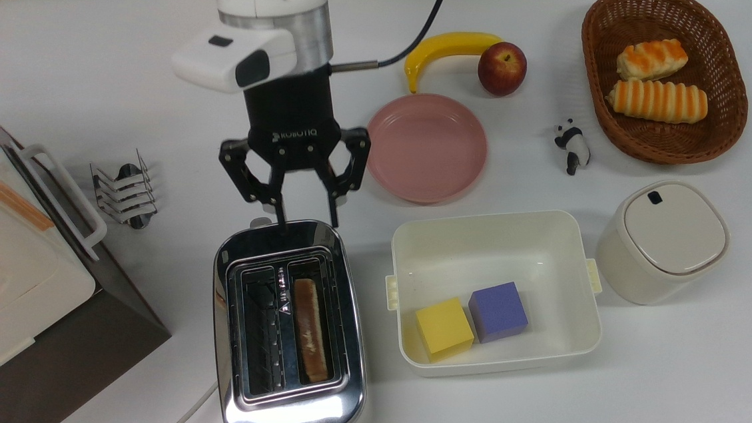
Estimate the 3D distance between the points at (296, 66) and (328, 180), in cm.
13.0
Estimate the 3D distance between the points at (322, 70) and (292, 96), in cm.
3.8
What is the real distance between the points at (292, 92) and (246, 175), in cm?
10.7
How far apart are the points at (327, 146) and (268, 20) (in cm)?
13.7
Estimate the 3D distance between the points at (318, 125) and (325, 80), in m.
0.039
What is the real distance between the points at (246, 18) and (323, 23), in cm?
6.1
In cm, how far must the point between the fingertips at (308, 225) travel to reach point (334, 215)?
3.4
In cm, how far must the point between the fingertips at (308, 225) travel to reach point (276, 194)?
5.7
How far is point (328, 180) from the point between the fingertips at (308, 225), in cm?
6.7
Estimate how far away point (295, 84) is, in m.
0.489
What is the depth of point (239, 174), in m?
0.552
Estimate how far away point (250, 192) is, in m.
0.565
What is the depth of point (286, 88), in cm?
48.8
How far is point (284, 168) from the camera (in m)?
0.552
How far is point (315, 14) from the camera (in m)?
0.467
